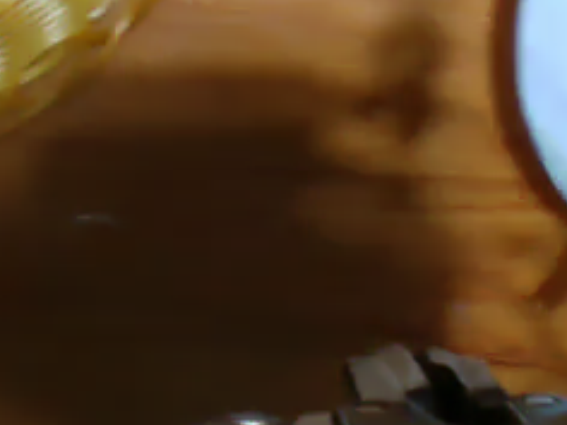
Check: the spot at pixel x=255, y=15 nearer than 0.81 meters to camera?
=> Yes.
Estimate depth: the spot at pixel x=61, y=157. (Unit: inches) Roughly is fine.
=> ~16 inches.
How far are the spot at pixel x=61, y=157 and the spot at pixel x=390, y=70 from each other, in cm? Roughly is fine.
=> ~13 centimeters.
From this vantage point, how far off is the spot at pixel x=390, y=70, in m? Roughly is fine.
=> ~0.43 meters.
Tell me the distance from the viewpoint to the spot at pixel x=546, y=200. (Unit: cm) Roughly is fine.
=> ~46 centimeters.
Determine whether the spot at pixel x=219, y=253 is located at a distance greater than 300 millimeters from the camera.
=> Yes.
